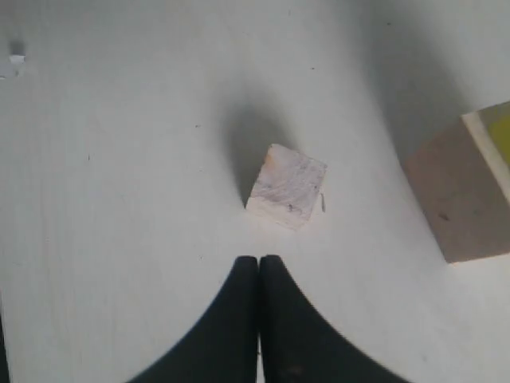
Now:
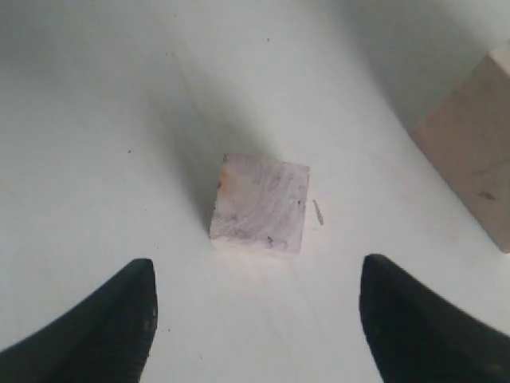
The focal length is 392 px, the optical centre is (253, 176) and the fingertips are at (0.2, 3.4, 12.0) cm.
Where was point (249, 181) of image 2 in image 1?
[284, 164]
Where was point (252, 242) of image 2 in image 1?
[277, 205]
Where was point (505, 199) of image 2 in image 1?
[455, 220]
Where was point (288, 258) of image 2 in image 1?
[296, 227]
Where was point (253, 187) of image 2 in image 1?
[287, 169]
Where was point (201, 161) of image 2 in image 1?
[246, 146]
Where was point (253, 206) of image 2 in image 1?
[284, 181]
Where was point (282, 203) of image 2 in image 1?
[304, 185]
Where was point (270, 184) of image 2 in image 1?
[298, 170]
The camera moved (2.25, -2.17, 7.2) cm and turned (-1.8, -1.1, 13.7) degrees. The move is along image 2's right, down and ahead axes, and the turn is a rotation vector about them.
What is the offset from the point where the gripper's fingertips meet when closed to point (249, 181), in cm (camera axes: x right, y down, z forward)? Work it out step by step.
Match in image 1: (284, 164)
Lens distortion: small
Without the rotation = (284, 164) rotated by (1.8, 1.1, -13.7) degrees = (286, 144)
Shift in x = 286 − 249 = 37 px
Pixels from centre = 286 − 253 = 33 px
Depth = (focal length × move right − pixels from centre × move ahead) / shift = (392 × 2.25 − 33 × 7.2) / 37 = (882 − 237.6) / 37 = 644.4 / 37 = 17.4 cm
Right of the camera = (x − centre x) × depth / focal length = (249 − 253) × 17.4 / 392 = -0.2 cm
Down from the camera = (y − centre y) × depth / focal length = (181 − 176) × 17.4 / 392 = 0.2 cm
Offset = (right, down, depth) − fingertips = (-0.2, 0.2, 17.4) − (0.2, 3.4, 12.0) = (-0.4, -3.2, 5.4) cm
If I closed now, would that point be between the fingertips? no
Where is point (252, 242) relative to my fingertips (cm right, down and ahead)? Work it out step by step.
Match in image 1: (277, 205)
Lens distortion: small
Without the rotation = (277, 205) rotated by (1.8, 1.1, -13.7) degrees = (289, 185)
Shift in y = 185 − 242 = -57 px
Pixels from centre = 185 − 176 = 9 px
Depth = (focal length × move down − pixels from centre × move ahead) / shift = (392 × (-2.17) − 9 × 7.2) / (-57) = (-850.64 − 64.8) / (-57) = -915.44 / (-57) = 16.1 cm
Right of the camera = (x − centre x) × depth / focal length = (252 − 253) × 16.1 / 392 = 0.0 cm
Down from the camera = (y − centre y) × depth / focal length = (242 − 176) × 16.1 / 392 = 2.7 cm
Offset = (right, down, depth) − fingertips = (0.0, 2.7, 16.1) − (0.2, 3.4, 12.0) = (-0.2, -0.7, 4.1) cm
If I closed now, would that point be between the fingertips? no
